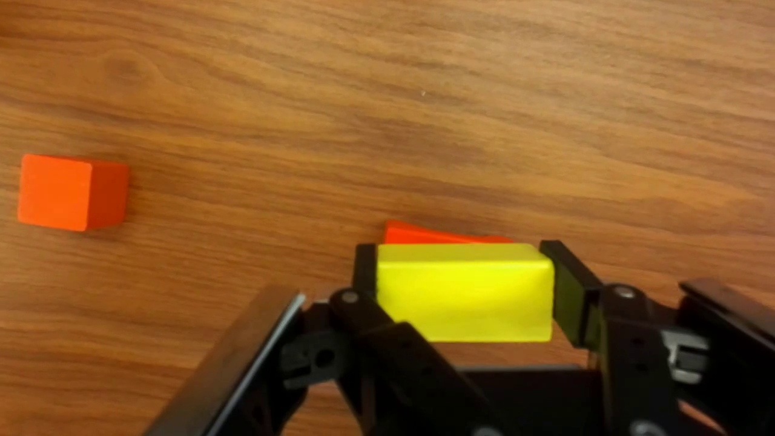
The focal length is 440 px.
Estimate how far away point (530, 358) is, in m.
0.24
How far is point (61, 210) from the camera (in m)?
0.19
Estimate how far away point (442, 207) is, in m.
0.23
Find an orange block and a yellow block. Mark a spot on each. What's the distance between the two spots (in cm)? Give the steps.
Orange block: at (74, 189), depth ≈ 19.3 cm
Yellow block: at (469, 291), depth ≈ 14.7 cm
Gap in the image plane ≈ 16.7 cm
Depth gap = 19.3 − 14.7 = 4.6 cm
Distance = √(gap in the image plane² + depth gap²) = √(16.7² + 4.6²) = 17.3 cm
